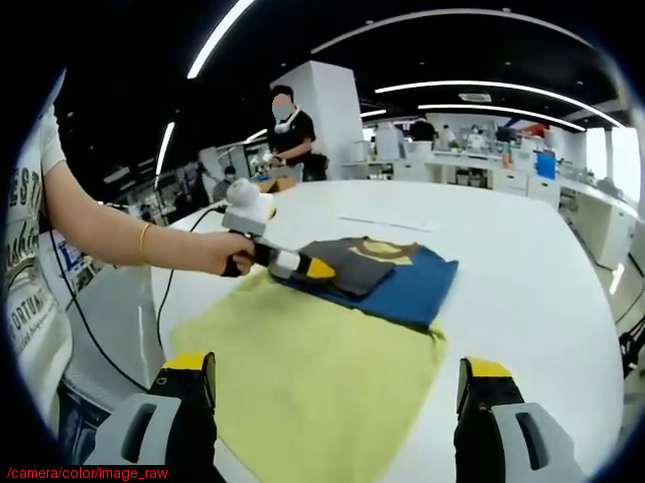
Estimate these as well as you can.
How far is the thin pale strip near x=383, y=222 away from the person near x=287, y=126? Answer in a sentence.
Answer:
The thin pale strip near x=383, y=222 and the person near x=287, y=126 are 1282 mm apart.
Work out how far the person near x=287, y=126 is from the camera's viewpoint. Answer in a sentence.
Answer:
From the viewpoint of this photo, the person near x=287, y=126 is 1349 mm away.
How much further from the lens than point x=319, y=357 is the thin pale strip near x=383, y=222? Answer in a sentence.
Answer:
How much farther the thin pale strip near x=383, y=222 is than point x=319, y=357 from the camera: 331 mm.
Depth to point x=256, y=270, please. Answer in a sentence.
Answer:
Measured from the camera, point x=256, y=270 is 443 mm away.
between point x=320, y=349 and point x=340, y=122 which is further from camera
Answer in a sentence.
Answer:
Between point x=340, y=122 and point x=320, y=349, the one that lies farther from the camera is point x=340, y=122.
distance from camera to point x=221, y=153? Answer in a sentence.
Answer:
From where the picture was taken, point x=221, y=153 is about 4534 mm away.
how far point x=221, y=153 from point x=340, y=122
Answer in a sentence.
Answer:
distance from point x=221, y=153 to point x=340, y=122 is roughly 3602 mm
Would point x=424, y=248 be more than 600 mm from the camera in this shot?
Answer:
Nope
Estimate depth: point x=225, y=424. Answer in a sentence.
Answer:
The distance from the camera to point x=225, y=424 comes out to 152 mm.
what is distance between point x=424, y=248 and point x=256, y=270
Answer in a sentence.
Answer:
Point x=424, y=248 and point x=256, y=270 sit about 351 mm from each other.
